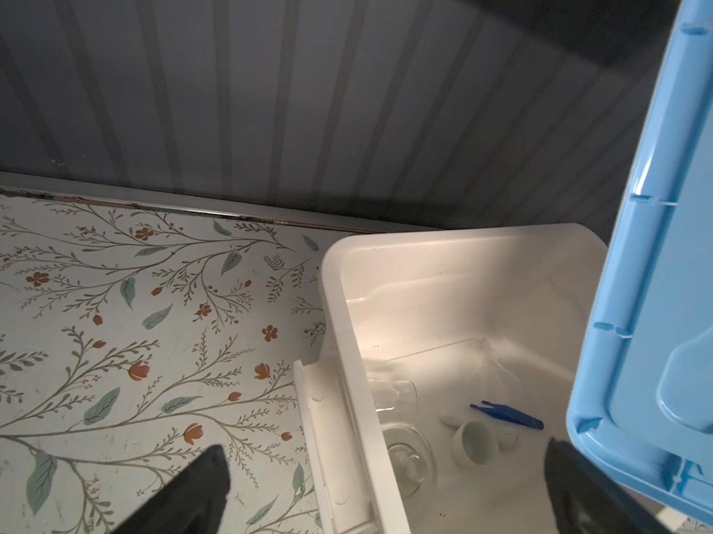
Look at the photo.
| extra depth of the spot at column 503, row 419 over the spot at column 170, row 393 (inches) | 2.6 |
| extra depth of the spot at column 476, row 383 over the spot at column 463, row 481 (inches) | 2.4 |
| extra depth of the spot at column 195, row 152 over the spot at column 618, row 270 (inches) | 9.8 |
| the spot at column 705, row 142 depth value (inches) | 5.1 |
